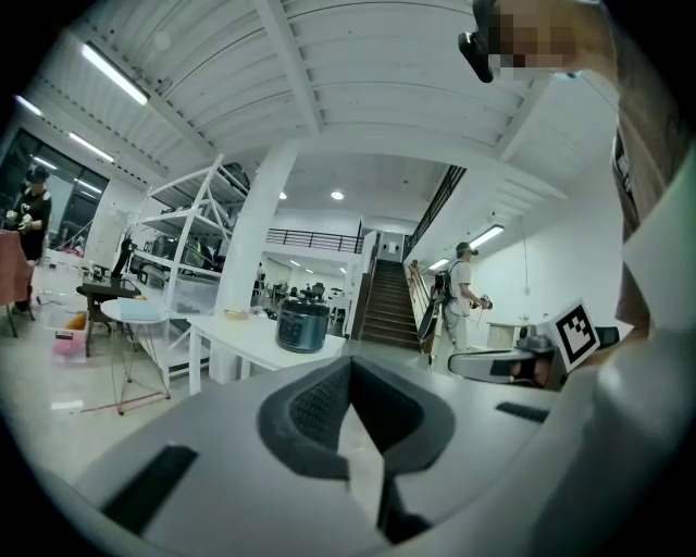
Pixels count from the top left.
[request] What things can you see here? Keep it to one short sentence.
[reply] There are people, a staircase, a white table, a dark rounded appliance, metal shelves, a pillar, ceiling lights and a black-and-white square marker.
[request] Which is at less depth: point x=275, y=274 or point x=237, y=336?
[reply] point x=237, y=336
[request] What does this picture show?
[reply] It shows a wide-angle view of a white workshop-like room where people are standing among tables, shelves and equipment.
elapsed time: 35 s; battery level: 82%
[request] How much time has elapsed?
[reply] 35 seconds
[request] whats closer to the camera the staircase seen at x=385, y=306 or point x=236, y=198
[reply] point x=236, y=198
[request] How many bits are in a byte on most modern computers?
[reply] Eight bits
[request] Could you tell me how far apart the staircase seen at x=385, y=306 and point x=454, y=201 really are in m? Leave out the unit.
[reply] 2.81
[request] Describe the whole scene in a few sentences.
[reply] This is a fisheye view of a large, bright indoor space with a white ribbed ceiling, a staircase and an upper level with railings. A dark, rounded appliance sits on a white table near a white pillar, with metal shelving to the left. A few people are around the room, and part of a grey and black device fills the foreground.
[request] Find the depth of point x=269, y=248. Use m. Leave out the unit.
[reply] 7.57
